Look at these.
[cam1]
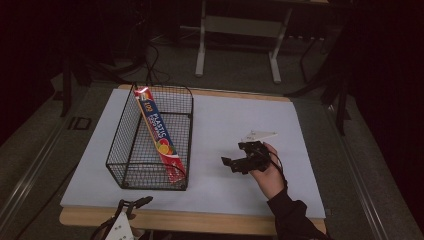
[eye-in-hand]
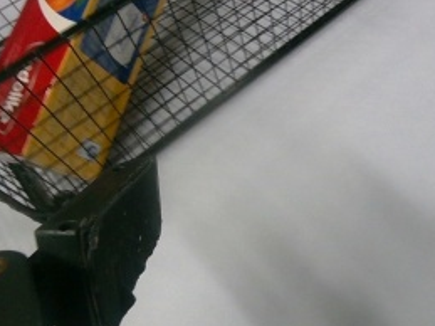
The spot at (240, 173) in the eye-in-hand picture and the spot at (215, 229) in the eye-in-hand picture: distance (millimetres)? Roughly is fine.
38

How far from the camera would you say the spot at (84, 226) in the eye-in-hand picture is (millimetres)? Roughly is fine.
67

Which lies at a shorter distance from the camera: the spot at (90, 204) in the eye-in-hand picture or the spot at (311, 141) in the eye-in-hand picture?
spot at (90, 204) in the eye-in-hand picture

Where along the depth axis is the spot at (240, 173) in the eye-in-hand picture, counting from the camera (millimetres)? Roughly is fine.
229

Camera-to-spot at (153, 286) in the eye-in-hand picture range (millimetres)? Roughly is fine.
205

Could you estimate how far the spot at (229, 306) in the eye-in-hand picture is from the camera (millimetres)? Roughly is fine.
190

